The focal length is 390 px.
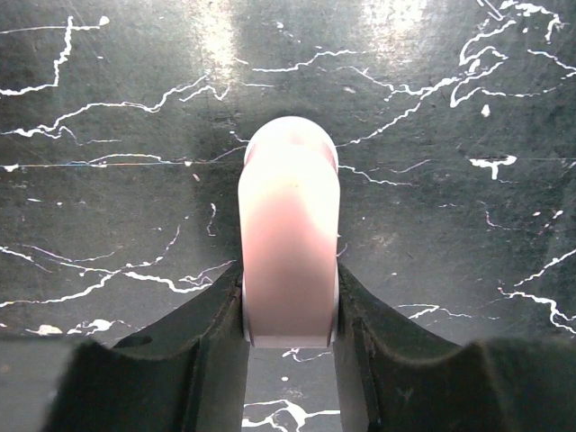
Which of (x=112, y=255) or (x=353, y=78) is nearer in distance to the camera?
(x=353, y=78)

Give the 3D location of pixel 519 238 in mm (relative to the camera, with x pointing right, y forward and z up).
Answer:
(91, 149, -9)

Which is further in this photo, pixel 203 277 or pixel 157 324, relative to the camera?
pixel 203 277

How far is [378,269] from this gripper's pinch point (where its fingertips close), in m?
0.035

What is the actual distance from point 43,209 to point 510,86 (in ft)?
0.540

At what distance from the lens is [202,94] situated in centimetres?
12.4

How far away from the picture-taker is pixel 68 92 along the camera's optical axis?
12.2 centimetres

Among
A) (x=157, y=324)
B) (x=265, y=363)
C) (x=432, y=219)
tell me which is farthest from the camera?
(x=265, y=363)

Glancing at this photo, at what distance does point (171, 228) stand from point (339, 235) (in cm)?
6.2

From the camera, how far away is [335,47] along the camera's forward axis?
119 mm

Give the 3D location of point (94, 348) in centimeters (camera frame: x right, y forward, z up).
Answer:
(-1.8, 3.7, -1.3)

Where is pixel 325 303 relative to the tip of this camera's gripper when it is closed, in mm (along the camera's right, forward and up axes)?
(9, -41, -5)

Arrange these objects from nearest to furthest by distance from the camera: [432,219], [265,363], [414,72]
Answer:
[414,72] → [432,219] → [265,363]

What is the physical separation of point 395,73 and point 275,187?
0.060 metres

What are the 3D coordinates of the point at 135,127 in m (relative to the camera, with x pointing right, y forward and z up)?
(-0.049, 0.127, 0.029)

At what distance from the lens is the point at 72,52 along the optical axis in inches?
4.63

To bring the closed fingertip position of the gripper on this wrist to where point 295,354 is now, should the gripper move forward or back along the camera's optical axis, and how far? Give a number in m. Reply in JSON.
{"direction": "forward", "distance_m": 0.020}

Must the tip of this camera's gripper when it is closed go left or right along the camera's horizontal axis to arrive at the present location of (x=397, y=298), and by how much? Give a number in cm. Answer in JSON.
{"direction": "right", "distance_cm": 4.4}

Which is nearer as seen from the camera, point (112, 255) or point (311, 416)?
point (112, 255)

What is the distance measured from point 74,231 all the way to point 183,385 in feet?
0.361

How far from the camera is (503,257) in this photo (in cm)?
15.2

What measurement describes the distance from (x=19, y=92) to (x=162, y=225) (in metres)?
0.060

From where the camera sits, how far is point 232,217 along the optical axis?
142mm

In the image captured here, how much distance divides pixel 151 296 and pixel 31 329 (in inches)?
2.12

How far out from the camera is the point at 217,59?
12.0cm

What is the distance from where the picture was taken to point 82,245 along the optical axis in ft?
0.474

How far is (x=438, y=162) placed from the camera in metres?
0.135
